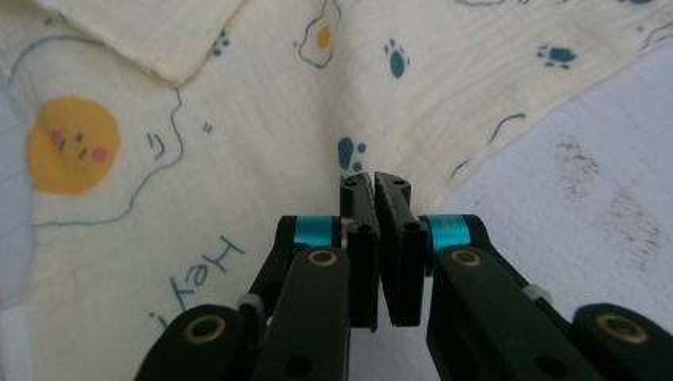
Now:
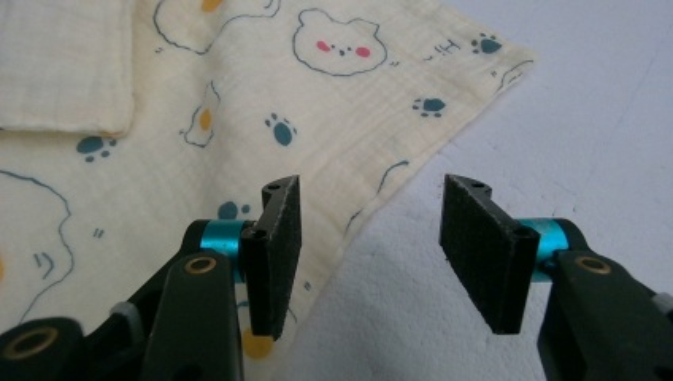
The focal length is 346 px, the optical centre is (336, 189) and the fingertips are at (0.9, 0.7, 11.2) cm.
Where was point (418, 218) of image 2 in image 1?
[530, 175]
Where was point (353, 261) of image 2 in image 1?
[454, 206]
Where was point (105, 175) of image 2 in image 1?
[216, 74]
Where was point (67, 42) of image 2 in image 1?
out of view
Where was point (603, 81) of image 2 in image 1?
out of view
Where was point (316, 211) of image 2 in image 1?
[419, 154]
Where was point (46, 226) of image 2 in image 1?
[159, 109]
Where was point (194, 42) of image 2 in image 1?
out of view
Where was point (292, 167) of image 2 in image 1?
[403, 103]
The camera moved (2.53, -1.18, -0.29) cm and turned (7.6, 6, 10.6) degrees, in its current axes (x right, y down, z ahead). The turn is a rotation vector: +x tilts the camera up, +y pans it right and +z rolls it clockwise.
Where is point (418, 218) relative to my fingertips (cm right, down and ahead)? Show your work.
In image 1: (530, 175)
Lens distortion: small
Corrected for the turn = (530, 175) rotated by (-7.6, -6, -10.6) degrees = (483, 190)
Disparity in x = 483 − 418 = 65 px
Pixels from centre = 483 − 336 = 147 px
Depth = (focal length × move right − pixels from centre × move ahead) / disparity = (346 × 2.53 − 147 × (-0.29)) / 65 = (875.38 − (-42.63)) / 65 = 918.01 / 65 = 14.1 cm
Right of the camera = (x − centre x) × depth / focal length = (418 − 336) × 14.1 / 346 = 3.3 cm
Down from the camera = (y − centre y) × depth / focal length = (218 − 189) × 14.1 / 346 = 1.2 cm
Offset = (right, down, depth) − fingertips = (3.3, 1.2, 14.1) − (0.9, 0.7, 11.2) = (2.4, 0.5, 2.9) cm
Is that point where the fingertips would close? no
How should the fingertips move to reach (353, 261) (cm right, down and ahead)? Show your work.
In image 1: (454, 206)
Lens distortion: small
Corrected for the turn = (454, 206) rotated by (-7.6, -6, -10.6) degrees = (421, 233)
Disparity in x = 421 − 353 = 68 px
Pixels from centre = 421 − 336 = 85 px
Depth = (focal length × move right − pixels from centre × move ahead) / disparity = (346 × 2.53 − 85 × (-0.29)) / 68 = (875.38 − (-24.65)) / 68 = 900.03 / 68 = 13.2 cm
Right of the camera = (x − centre x) × depth / focal length = (353 − 336) × 13.2 / 346 = 0.6 cm
Down from the camera = (y − centre y) × depth / focal length = (261 − 189) × 13.2 / 346 = 2.7 cm
Offset = (right, down, depth) − fingertips = (0.6, 2.7, 13.2) − (0.9, 0.7, 11.2) = (-0.3, 2.0, 2.0) cm
Is that point where the fingertips would close? no
